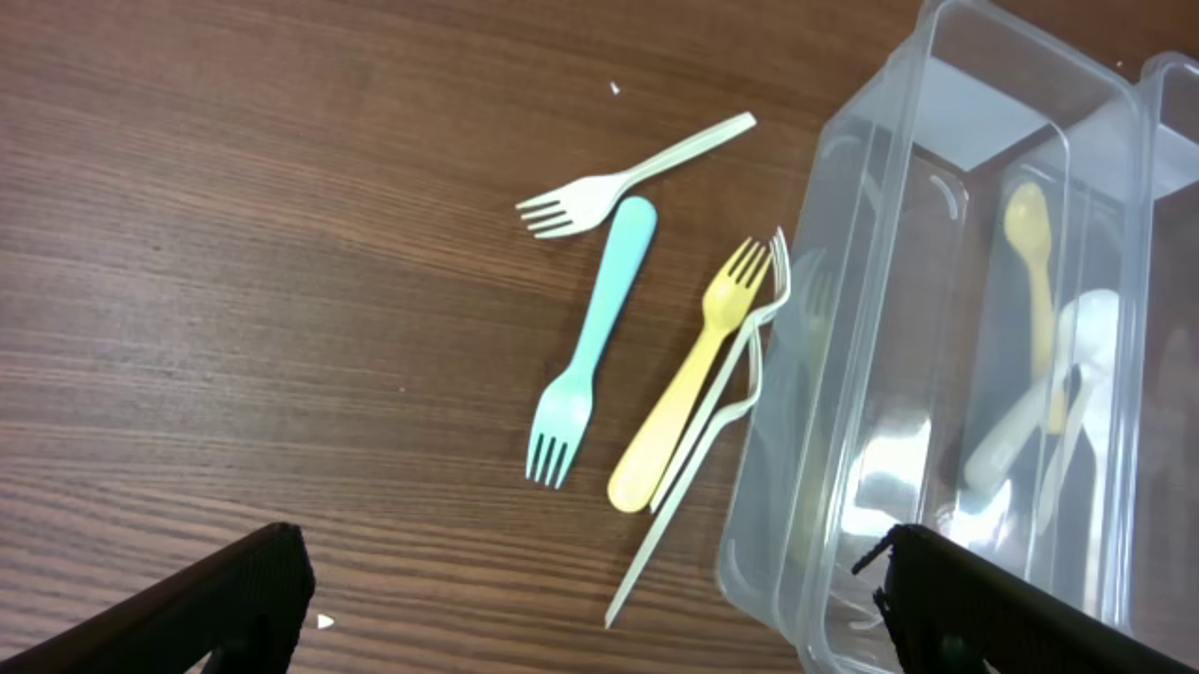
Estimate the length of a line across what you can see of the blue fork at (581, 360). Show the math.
True size ≈ 15.5 cm
Edge pixels: (539, 482), (638, 197)
Apparent size = √((638 − 539)² + (482 − 197)²) = 302 px
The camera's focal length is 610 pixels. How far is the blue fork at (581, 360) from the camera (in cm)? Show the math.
Depth = focal length × true size ÷ apparent size = 610 × 15.5 ÷ 302 = 31.3 cm
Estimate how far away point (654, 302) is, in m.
0.321
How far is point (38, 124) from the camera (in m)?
0.266
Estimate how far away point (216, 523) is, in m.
0.251
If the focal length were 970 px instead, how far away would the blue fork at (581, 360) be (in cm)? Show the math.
Depth = focal length × true size ÷ apparent size = 970 × 15.5 ÷ 302 = 49.8 cm
